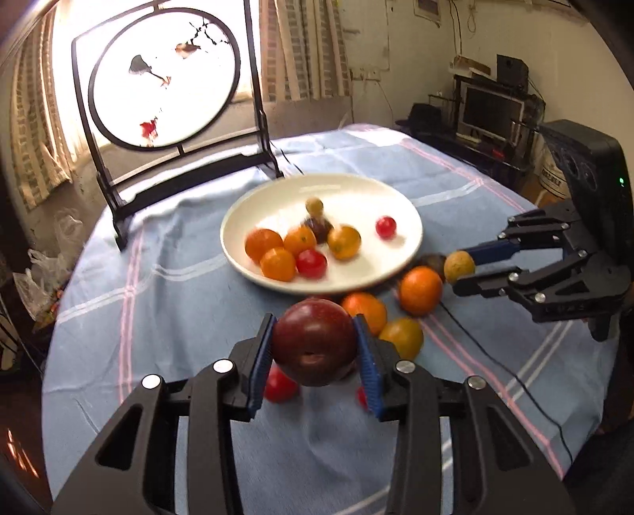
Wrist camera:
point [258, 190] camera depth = 365 millimeters
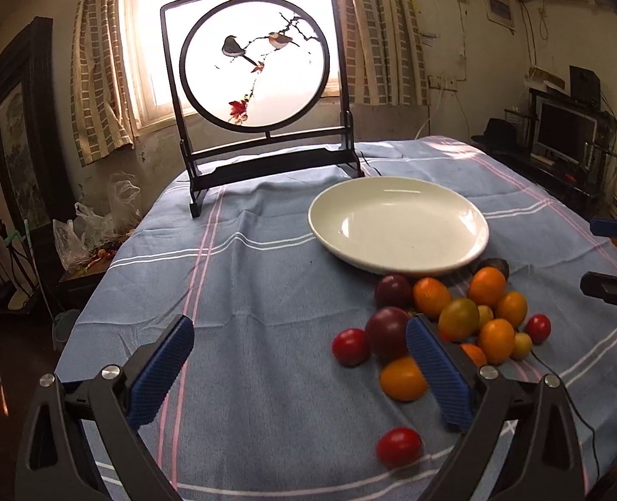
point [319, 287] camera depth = 286 millimeters
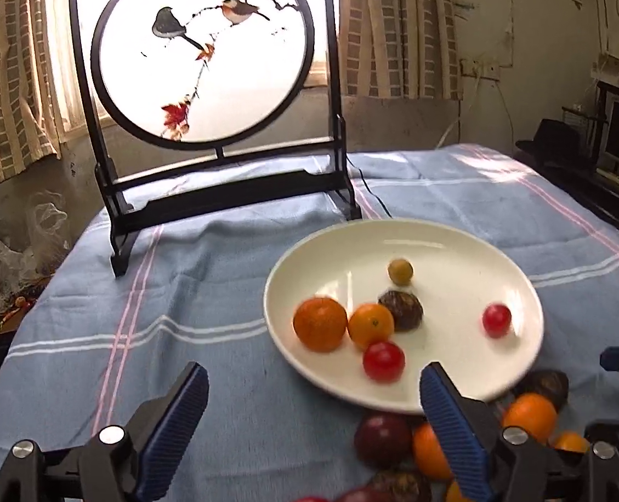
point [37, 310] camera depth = 330 millimeters
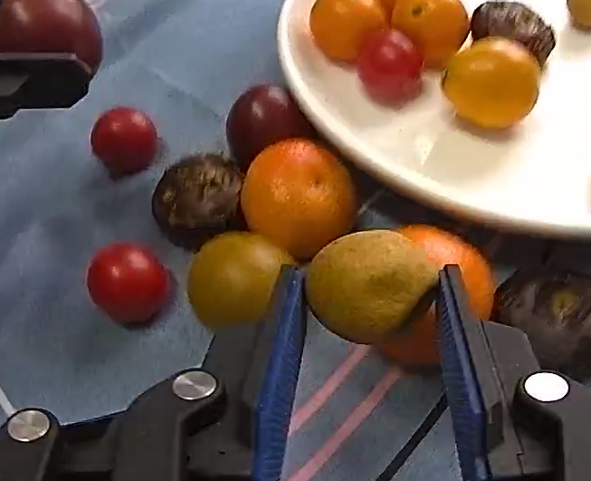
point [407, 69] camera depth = 226 millimeters
